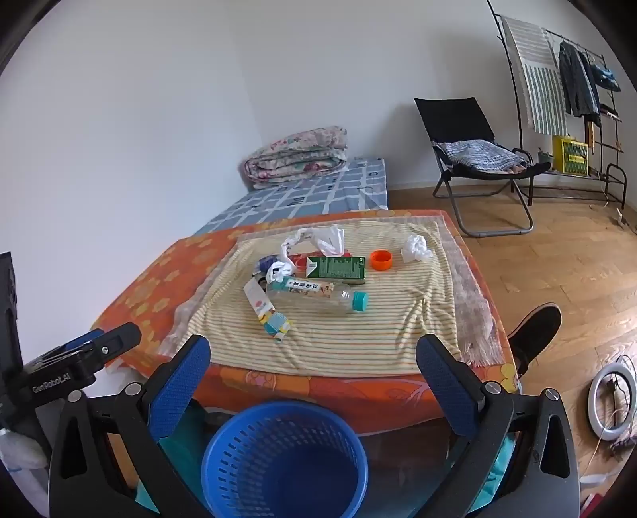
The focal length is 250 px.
(1) camera-to-surface at column 413, row 184 minus camera-to-surface at column 178, row 288?
Solution: Behind the surface at column 178, row 288, at a greater camera distance, sits the surface at column 413, row 184, by 120.3 centimeters.
(2) Report the point-to-point distance between the surface at column 319, row 365 and the surface at column 178, row 288.
Solution: Going straight from the surface at column 319, row 365 to the surface at column 178, row 288 covers 52.9 centimeters.
(3) depth from camera for the orange cap at pixel column 381, row 259
Solution: The photo places the orange cap at pixel column 381, row 259 at a depth of 51.7 centimeters.
(4) Which object, the surface at column 319, row 365 or the crumpled white tissue at pixel column 415, row 249, has more distance to the camera?
Solution: Of the surface at column 319, row 365 and the crumpled white tissue at pixel column 415, row 249, the camera is farther from the crumpled white tissue at pixel column 415, row 249.
(5) Work out how far the crumpled white tissue at pixel column 415, row 249 is from the orange cap at pixel column 381, row 259.
Solution: The distance of the crumpled white tissue at pixel column 415, row 249 from the orange cap at pixel column 381, row 259 is about 7.7 centimeters.
(6) What's the depth to the surface at column 454, row 152?
Solution: The surface at column 454, row 152 sits 115.9 centimeters from the camera.
(7) I need the actual distance from the surface at column 260, row 119 to the surface at column 352, row 251, not the on-screen one.
Solution: The surface at column 352, row 251 lies at a distance from the surface at column 260, row 119 of about 190.9 centimeters.
